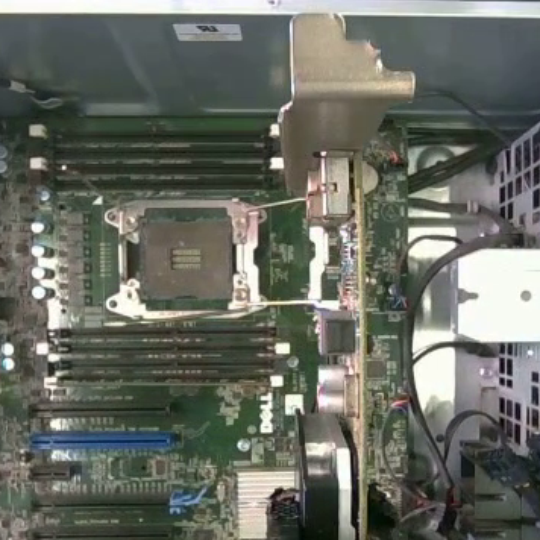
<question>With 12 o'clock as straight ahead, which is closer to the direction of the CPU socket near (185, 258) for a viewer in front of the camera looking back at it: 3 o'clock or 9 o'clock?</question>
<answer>3 o'clock</answer>
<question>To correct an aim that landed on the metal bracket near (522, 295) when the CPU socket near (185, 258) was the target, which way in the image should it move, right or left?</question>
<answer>left</answer>
